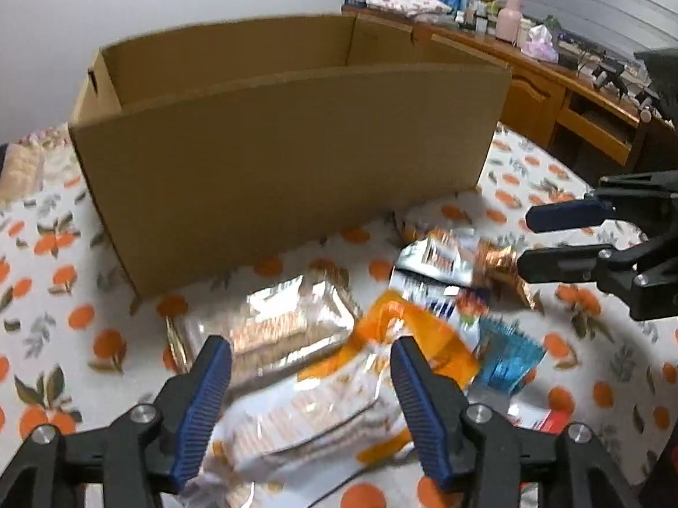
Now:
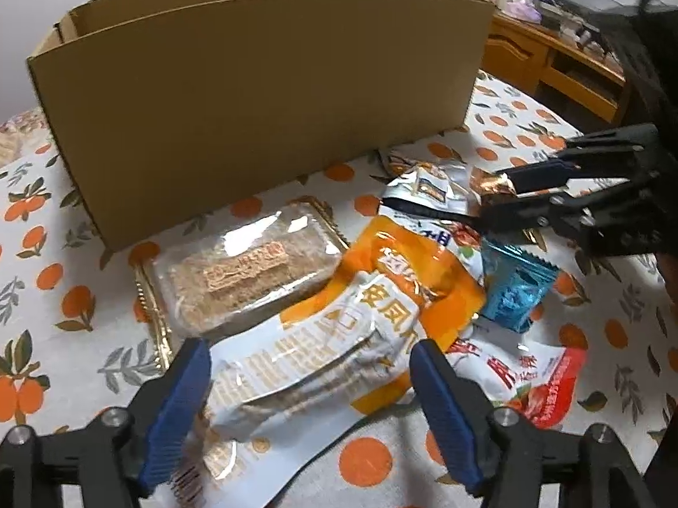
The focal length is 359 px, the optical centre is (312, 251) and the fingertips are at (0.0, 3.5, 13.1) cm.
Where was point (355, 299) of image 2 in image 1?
[363, 368]
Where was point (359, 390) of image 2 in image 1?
[362, 445]
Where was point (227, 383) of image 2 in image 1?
[249, 434]
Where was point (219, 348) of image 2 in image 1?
[243, 403]
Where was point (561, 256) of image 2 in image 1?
[557, 322]
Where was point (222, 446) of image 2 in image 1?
[243, 486]
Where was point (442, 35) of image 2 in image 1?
[460, 106]
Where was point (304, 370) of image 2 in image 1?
[316, 428]
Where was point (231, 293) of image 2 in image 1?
[254, 355]
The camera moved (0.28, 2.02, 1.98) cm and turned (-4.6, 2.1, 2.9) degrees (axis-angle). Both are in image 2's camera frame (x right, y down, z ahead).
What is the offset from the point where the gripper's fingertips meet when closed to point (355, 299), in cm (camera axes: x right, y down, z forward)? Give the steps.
Match in image 1: (363, 368)
Lens distortion: too large to triangulate
Estimated depth ≈ 13.9 cm
Right of the camera = (x − centre x) × depth / focal length = (355 − 312) × 13.9 / 359 = 1.7 cm
Down from the camera = (y − centre y) × depth / focal length = (299 − 251) × 13.9 / 359 = 1.9 cm
Offset = (right, down, depth) − fingertips = (1.7, 1.9, 13.9) − (0.0, 3.5, 13.1) = (1.7, -1.6, 0.8) cm
Would the fingertips close on that exact spot? maybe
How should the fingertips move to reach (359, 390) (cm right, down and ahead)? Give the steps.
Match in image 1: (362, 445)
Lens distortion: too large to triangulate
Estimated depth ≈ 12.8 cm
Right of the camera ≈ 1.8 cm
Down from the camera ≈ 5.3 cm
Offset = (right, down, depth) − fingertips = (1.8, 5.3, 12.8) − (0.0, 3.5, 13.1) = (1.8, 1.8, -0.3) cm
Would the fingertips close on that exact spot? maybe
